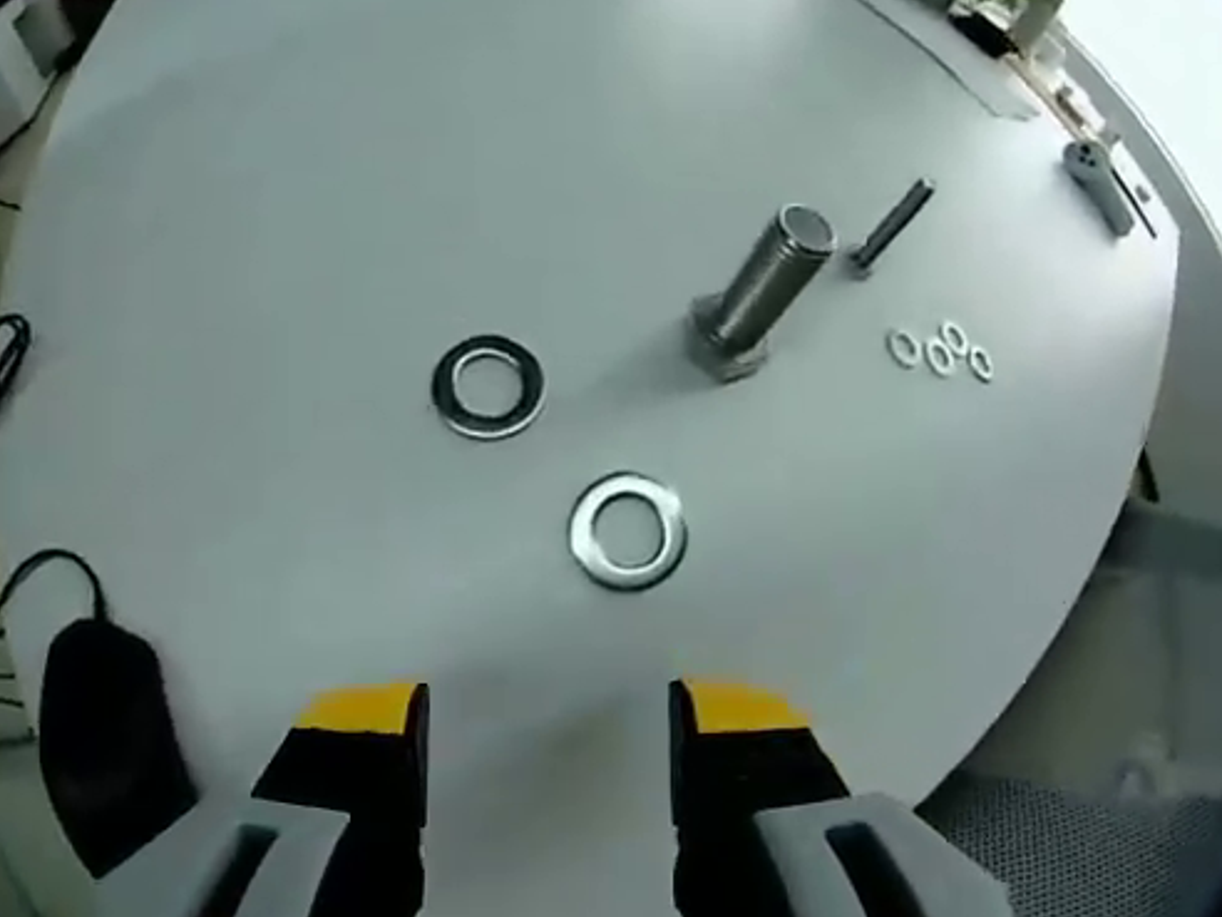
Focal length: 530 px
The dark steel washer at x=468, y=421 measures 4 cm across.
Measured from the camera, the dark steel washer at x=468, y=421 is 17 cm away.
